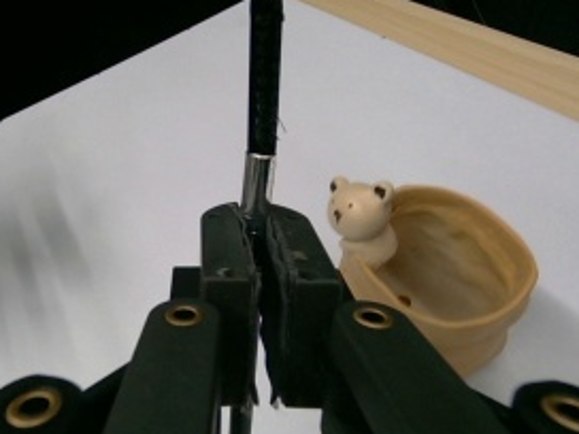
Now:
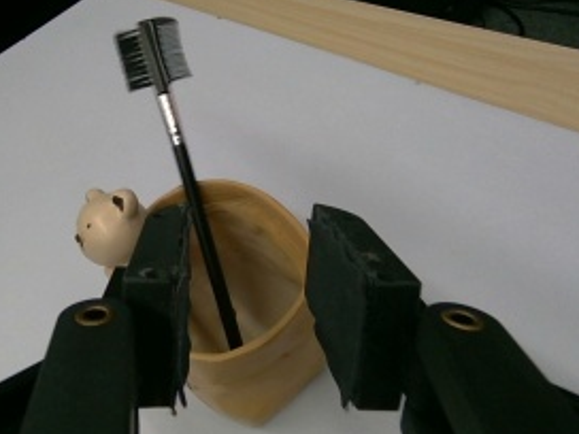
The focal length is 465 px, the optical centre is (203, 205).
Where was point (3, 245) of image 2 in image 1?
[180, 210]
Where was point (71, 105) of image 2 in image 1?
[238, 97]
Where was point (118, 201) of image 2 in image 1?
[379, 190]
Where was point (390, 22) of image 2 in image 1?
[557, 64]
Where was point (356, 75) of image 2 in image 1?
[526, 112]
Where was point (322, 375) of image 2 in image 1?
[487, 368]
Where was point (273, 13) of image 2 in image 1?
[433, 40]
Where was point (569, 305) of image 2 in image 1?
out of view
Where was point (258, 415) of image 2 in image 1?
hidden
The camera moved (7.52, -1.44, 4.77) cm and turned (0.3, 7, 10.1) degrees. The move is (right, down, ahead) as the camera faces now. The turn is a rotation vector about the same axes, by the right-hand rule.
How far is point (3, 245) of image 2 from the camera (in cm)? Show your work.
Match in image 1: (180, 210)
Lens distortion: small
With the camera's turn undone = (180, 210) rotated by (-0.3, -7, -10.1) degrees = (124, 222)
Parallax in x = 124 - 3 = 121 px
Pixels from centre = 124 - 203 = -79 px
Depth = (focal length * move right - pixels from centre * move ahead) / parallax = (465 * 7.52 - (-79) * 4.77) / 121 = (3496.8 - (-376.83)) / 121 = 3873.63 / 121 = 32.0 cm
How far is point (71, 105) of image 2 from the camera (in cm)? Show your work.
Match in image 1: (238, 97)
Lens distortion: small
With the camera's turn undone = (238, 97) rotated by (-0.3, -7, -10.1) degrees = (162, 100)
Parallax in x = 162 - 71 = 91 px
Pixels from centre = 162 - 203 = -41 px
Depth = (focal length * move right - pixels from centre * move ahead) / parallax = (465 * 7.52 - (-41) * 4.77) / 91 = (3496.8 - (-195.57)) / 91 = 3692.37 / 91 = 40.6 cm
